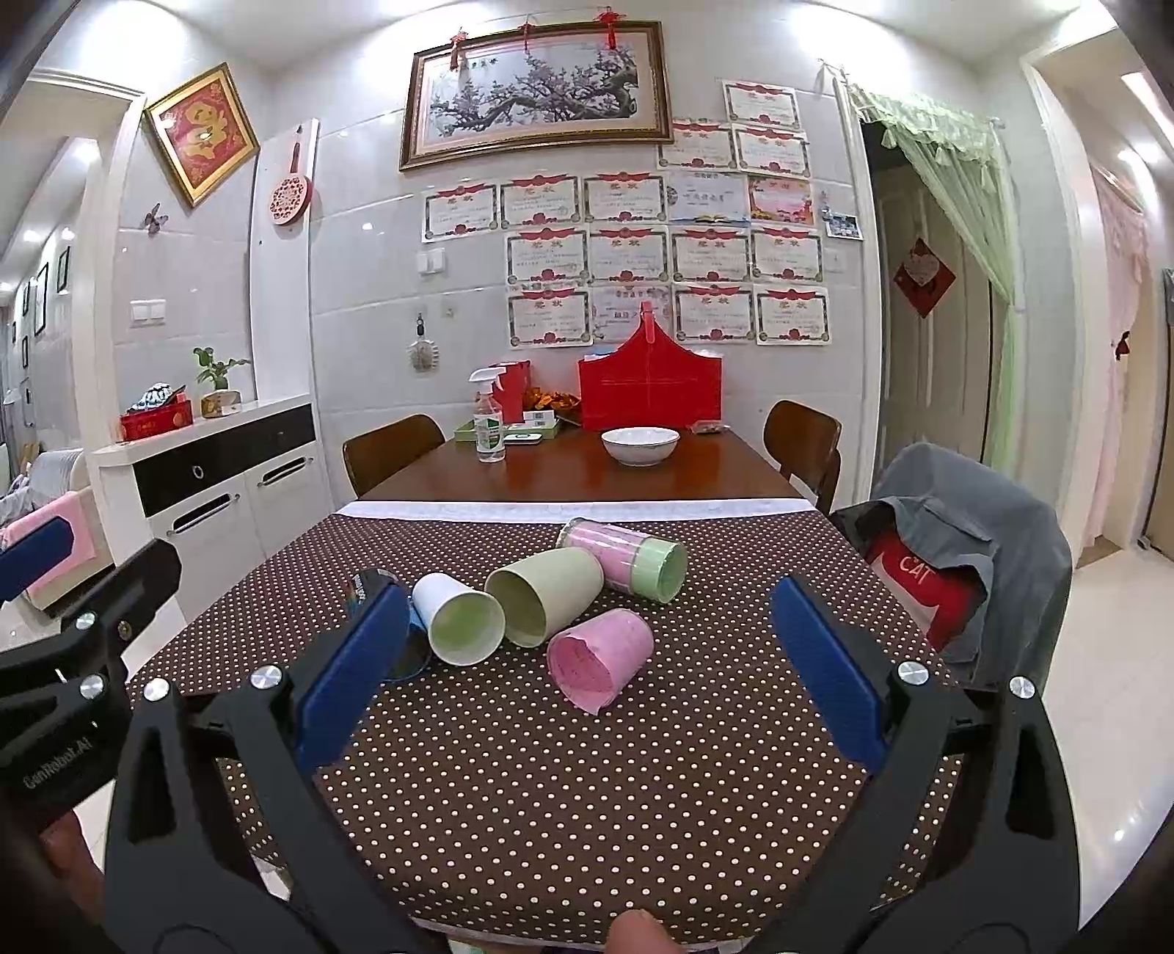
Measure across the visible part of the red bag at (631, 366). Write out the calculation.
True size ≈ 42.3 cm
Edge pixels: (577, 368), (722, 365)
Apparent size = √((722 − 577)² + (368 − 365)²) = 145 px
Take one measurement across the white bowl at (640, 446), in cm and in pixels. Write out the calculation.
True size ≈ 15.5 cm
Edge pixels: (604, 448), (677, 445)
Apparent size = √((677 − 604)² + (448 − 445)²) = 73 px
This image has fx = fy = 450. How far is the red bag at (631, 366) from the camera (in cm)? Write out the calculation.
Distance = focal length × true size ÷ apparent size = 450 × 42.3 ÷ 145 = 131.3 cm
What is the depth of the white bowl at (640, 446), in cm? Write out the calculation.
Distance = focal length × true size ÷ apparent size = 450 × 15.5 ÷ 73 = 95.5 cm
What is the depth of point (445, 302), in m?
1.467
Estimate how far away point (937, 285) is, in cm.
165.6
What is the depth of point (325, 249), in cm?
143.4
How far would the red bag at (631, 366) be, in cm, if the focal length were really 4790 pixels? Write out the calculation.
Distance = focal length × true size ÷ apparent size = 4790 × 42.3 ÷ 145 = 1397.4 cm
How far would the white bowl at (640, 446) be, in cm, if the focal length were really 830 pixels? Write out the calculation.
Distance = focal length × true size ÷ apparent size = 830 × 15.5 ÷ 73 = 176.2 cm
